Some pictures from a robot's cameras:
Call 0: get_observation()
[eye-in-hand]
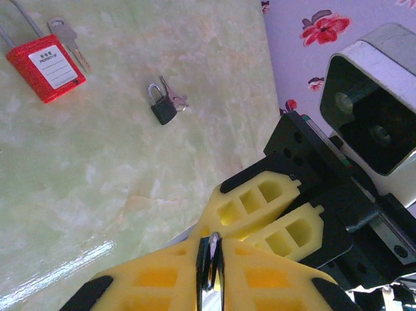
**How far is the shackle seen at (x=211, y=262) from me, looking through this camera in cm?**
Roughly 8.3 cm

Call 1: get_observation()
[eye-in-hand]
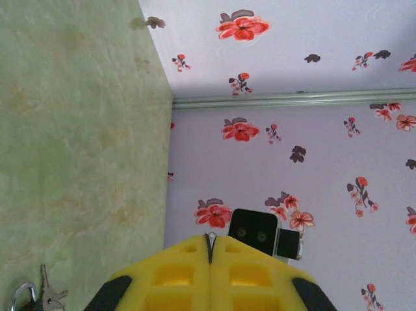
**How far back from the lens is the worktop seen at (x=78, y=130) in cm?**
Roughly 30.0 cm

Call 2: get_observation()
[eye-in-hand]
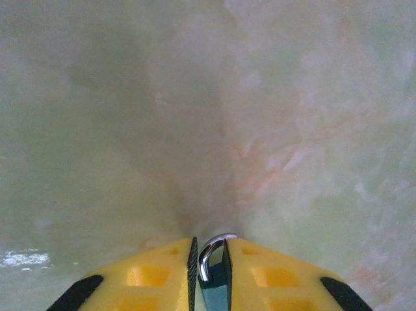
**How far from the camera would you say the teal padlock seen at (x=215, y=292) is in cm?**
Roughly 9.7 cm

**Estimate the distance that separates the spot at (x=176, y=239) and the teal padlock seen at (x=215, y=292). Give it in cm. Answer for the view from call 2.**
Roughly 2.6 cm

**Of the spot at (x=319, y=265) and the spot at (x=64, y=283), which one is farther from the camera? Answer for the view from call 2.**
The spot at (x=319, y=265)

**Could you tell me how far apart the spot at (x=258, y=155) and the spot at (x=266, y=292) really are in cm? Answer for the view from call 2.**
Roughly 5.2 cm

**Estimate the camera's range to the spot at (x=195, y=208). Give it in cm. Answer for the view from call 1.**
Roughly 74.6 cm

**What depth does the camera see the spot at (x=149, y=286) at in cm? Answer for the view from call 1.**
Roughly 6.0 cm

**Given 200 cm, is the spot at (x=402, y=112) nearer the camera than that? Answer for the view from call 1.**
Yes

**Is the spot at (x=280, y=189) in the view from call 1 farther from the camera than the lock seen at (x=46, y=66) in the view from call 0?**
Yes

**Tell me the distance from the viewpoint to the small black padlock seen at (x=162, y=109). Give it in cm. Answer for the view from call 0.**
Roughly 32.8 cm

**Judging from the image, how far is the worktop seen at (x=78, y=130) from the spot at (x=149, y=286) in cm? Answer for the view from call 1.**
Roughly 28.4 cm

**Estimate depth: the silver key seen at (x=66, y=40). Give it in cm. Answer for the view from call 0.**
Roughly 24.5 cm

